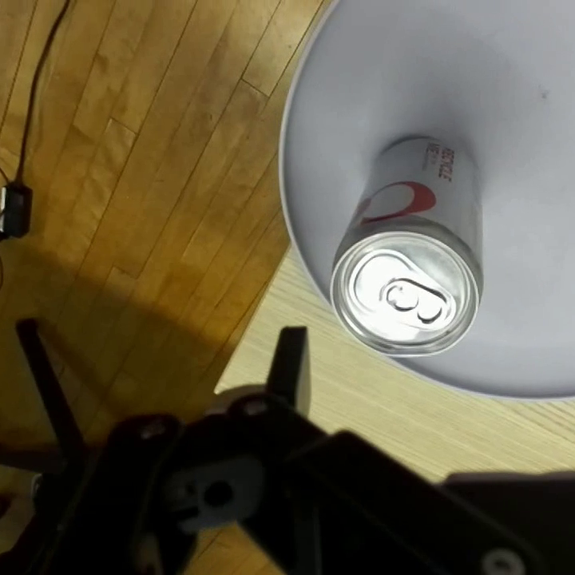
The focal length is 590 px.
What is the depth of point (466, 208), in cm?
23.5
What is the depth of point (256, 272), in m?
1.301
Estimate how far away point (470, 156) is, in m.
0.286
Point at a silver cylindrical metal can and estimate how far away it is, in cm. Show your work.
Position in the image: (406, 278)
Opposite edges: (340, 246), (480, 246)
Size in the image = 480 − 340 = 140 px
Real size ≈ 5.2 cm
Distance from the camera = focal length × real size / size in the image = 590 × 5.2 / 140 = 21.9 cm
